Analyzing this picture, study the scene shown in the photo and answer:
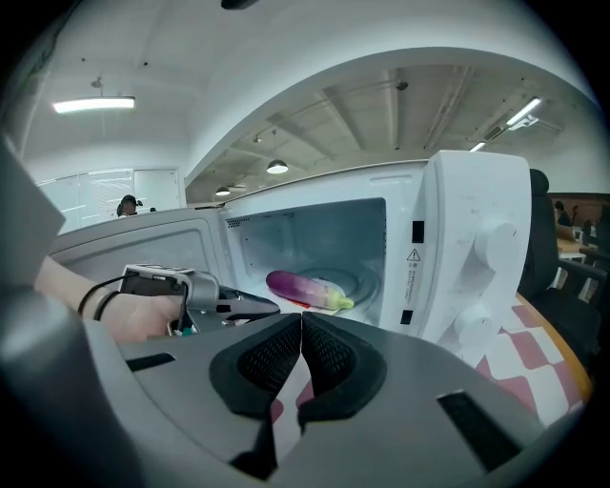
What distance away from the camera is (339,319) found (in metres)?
0.091

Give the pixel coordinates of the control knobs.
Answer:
[491, 244]

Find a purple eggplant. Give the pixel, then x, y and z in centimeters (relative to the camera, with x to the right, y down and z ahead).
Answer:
[302,287], at (-0.1, 7.4, 23.0)

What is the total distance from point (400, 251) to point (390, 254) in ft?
0.038

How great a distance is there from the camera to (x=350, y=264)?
420 millimetres

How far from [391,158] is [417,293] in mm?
5405

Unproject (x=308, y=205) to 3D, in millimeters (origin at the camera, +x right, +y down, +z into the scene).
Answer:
(6, -45, 175)

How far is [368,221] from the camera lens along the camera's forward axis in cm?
37.4

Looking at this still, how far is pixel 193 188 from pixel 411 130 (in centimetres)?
648.3

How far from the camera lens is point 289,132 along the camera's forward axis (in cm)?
321.1

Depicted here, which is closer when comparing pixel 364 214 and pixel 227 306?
pixel 227 306

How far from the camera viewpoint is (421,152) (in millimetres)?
3346

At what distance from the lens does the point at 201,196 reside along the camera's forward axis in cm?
385.4

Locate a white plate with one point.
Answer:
(330,285)

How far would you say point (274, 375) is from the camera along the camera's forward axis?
0.071 m

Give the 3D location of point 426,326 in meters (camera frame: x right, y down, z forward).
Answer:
(0.120, 0.082, 0.103)

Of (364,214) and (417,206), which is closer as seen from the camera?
(417,206)

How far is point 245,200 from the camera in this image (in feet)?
0.743

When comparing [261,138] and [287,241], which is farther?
[261,138]

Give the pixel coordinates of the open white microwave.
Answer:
(467, 239)

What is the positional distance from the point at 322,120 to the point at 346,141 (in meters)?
1.268
